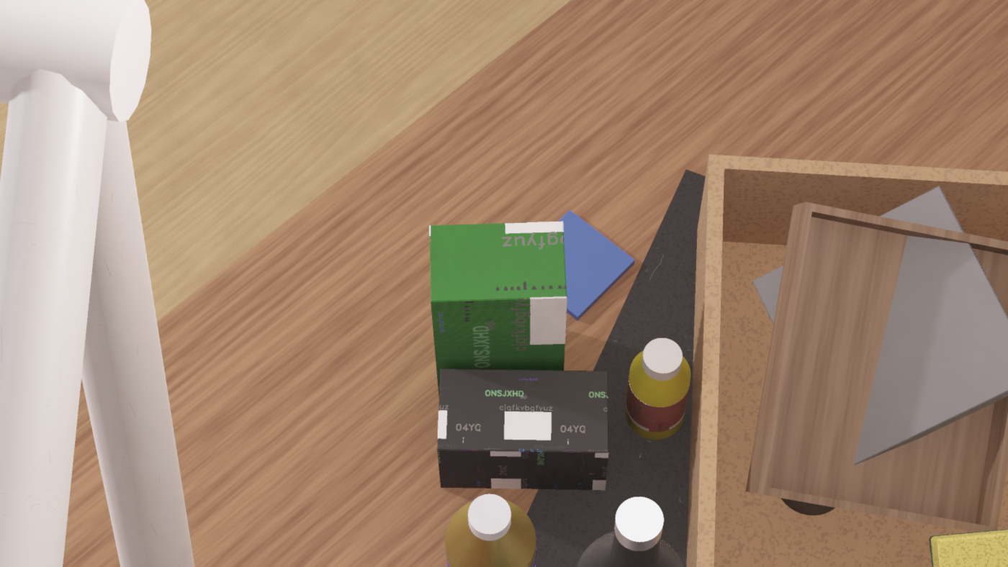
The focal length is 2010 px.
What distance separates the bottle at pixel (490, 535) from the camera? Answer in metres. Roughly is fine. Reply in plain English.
It's about 1.4m away.
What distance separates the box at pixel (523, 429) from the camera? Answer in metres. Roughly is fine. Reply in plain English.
It's about 1.5m away.
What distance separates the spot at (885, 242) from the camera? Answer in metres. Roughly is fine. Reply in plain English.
It's about 1.5m away.
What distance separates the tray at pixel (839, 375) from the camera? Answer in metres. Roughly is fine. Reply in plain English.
It's about 1.5m away.
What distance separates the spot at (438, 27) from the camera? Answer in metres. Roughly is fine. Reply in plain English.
It's about 2.8m away.
